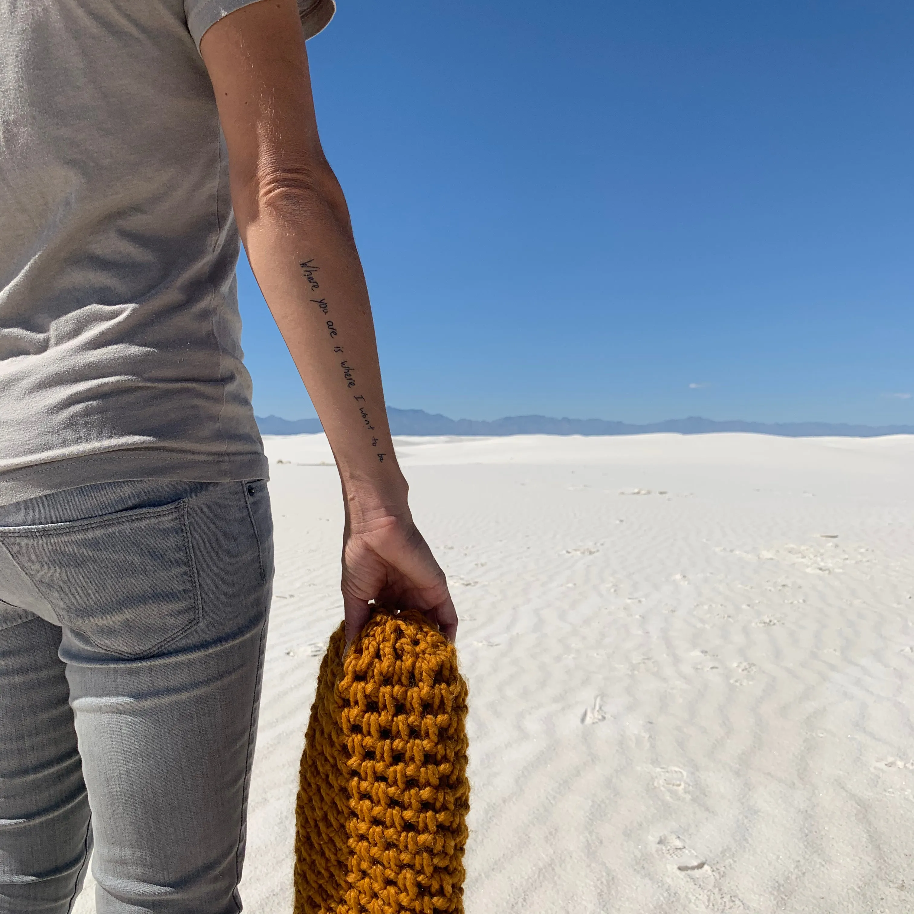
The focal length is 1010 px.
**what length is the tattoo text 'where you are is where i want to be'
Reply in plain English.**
Roughly 15 cm.

